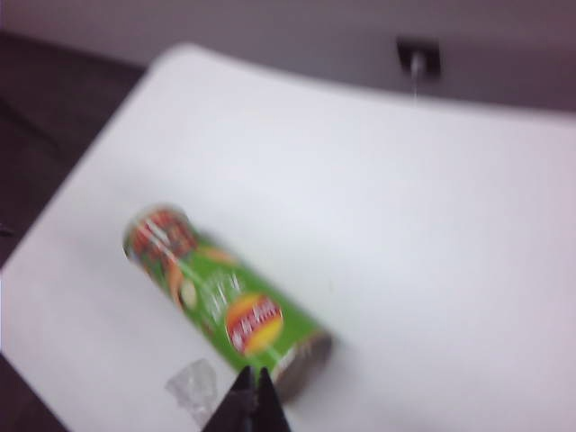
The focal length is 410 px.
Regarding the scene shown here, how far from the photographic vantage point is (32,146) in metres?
2.019

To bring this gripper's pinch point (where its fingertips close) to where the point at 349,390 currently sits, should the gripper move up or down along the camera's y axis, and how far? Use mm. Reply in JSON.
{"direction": "down", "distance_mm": 96}

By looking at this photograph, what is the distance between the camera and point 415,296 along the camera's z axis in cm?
32.7

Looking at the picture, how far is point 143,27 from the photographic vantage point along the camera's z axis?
1486 millimetres

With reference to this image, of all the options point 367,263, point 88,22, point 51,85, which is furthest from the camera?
point 51,85

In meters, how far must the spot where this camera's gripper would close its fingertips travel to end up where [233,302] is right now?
0.213

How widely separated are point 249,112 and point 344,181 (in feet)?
0.566

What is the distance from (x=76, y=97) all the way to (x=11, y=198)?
0.583m

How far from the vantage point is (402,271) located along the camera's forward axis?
0.340 meters

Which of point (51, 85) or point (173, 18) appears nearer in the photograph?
point (173, 18)

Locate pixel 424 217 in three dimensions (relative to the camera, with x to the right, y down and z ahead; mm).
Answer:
(114, 2, 357)

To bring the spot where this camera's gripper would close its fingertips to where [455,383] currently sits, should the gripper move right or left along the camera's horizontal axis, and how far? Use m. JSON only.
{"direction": "right", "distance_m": 0.123}

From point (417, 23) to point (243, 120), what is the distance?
48.5 cm

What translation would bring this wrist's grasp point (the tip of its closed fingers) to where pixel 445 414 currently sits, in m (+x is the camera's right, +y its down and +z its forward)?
(0.113, 0.100, 0.186)

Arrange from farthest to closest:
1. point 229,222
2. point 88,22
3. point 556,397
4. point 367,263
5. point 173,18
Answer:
point 88,22 → point 173,18 → point 229,222 → point 367,263 → point 556,397

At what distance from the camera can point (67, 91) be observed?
2123 millimetres

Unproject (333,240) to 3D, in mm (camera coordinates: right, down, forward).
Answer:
(37, 24, 378)

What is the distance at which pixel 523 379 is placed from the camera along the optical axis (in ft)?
0.904

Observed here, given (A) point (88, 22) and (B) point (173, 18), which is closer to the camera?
(B) point (173, 18)

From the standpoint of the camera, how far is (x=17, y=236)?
1738 millimetres

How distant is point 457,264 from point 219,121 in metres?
0.335

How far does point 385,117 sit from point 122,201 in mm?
332

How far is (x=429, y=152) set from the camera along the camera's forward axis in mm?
387

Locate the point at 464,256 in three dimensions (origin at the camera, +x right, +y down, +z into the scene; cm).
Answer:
(13.7, 3.3, 32.8)

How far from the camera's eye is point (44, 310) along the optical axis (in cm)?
47.4

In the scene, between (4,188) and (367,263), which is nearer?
(367,263)

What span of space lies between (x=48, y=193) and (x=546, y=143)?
1.924 meters
